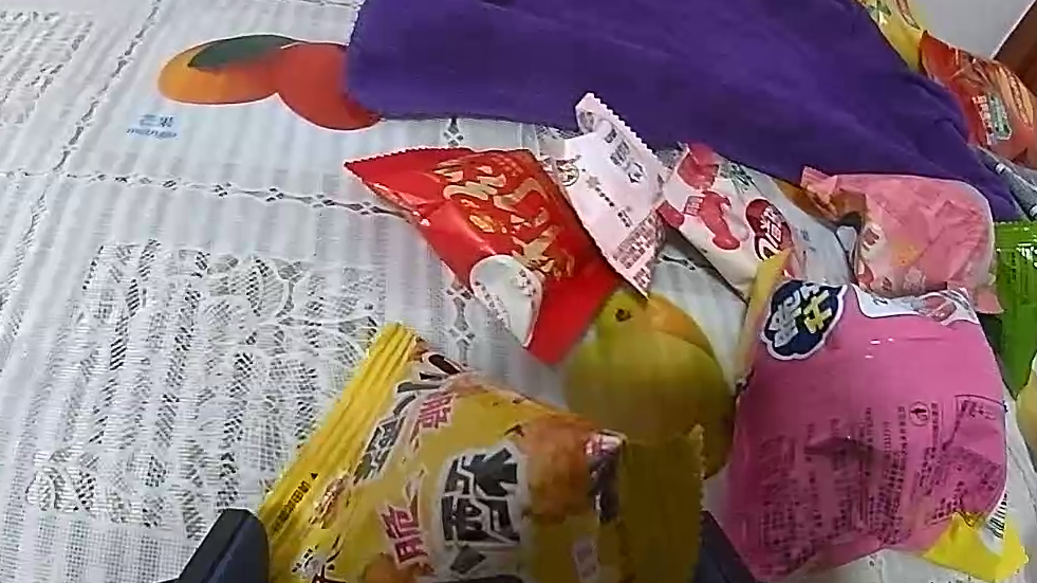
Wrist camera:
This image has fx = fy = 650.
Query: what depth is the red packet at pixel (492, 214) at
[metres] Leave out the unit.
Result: 0.165
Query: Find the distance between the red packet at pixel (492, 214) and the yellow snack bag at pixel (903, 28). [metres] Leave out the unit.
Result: 0.508
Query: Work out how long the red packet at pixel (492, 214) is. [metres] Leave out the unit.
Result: 0.066
